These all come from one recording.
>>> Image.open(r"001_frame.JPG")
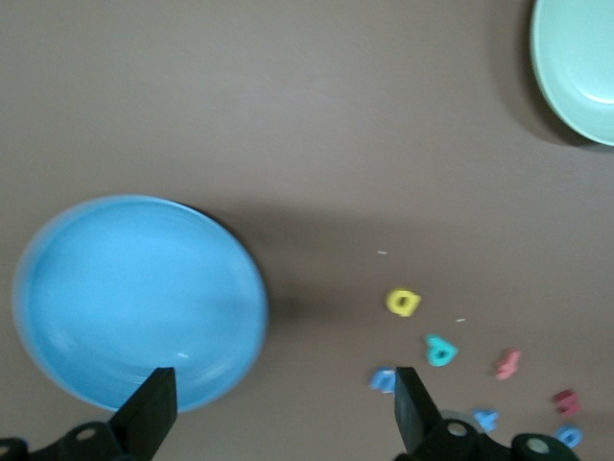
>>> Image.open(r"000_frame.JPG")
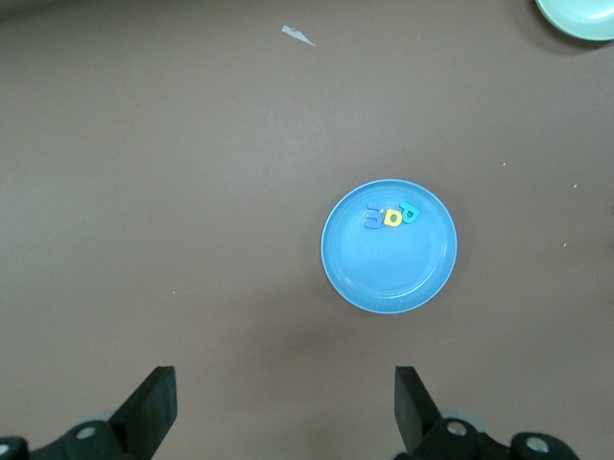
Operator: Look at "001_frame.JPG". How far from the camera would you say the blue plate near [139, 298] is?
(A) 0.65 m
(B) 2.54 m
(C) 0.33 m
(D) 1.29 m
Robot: (C)
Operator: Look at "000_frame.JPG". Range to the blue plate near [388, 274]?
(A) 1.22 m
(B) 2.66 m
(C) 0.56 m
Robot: (C)
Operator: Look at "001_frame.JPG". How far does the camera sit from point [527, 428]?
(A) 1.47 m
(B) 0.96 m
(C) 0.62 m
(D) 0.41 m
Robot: (D)
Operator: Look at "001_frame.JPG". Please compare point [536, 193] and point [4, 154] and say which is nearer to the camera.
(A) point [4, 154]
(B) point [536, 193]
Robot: (A)
